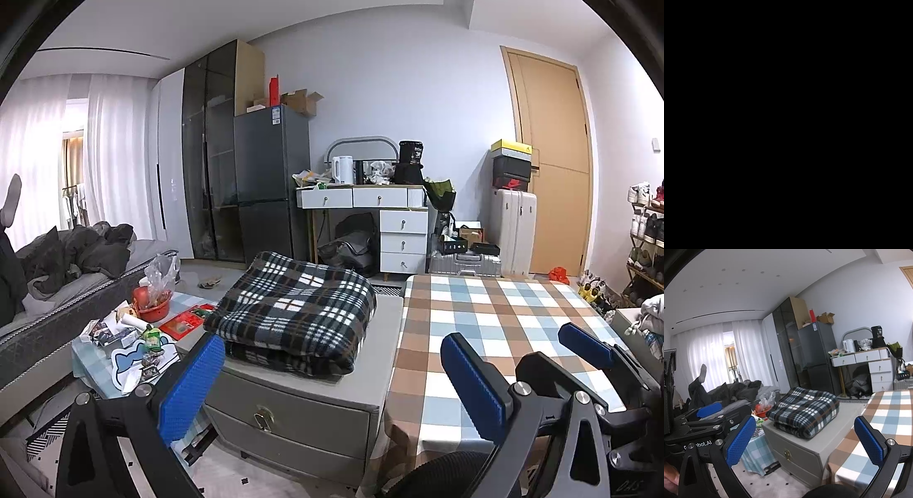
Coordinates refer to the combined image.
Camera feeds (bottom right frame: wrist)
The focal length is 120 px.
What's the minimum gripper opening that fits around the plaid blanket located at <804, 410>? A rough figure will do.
229 millimetres
